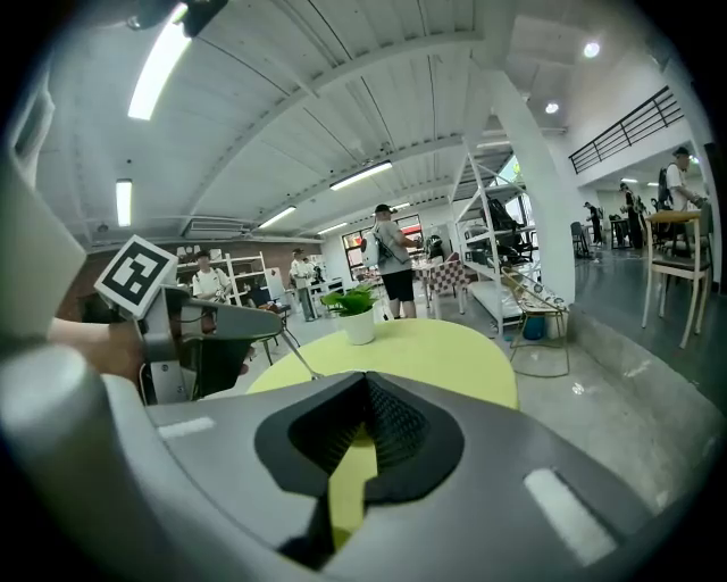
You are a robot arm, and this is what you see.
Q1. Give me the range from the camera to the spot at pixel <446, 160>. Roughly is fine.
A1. That's 280 centimeters.

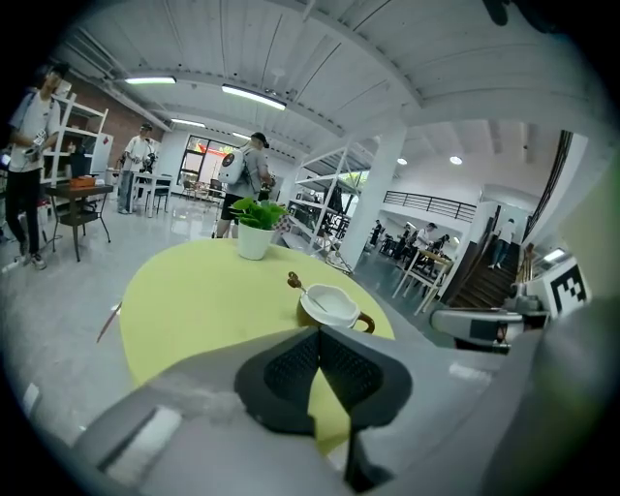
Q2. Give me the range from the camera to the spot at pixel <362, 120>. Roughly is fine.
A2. That's 198 centimeters.

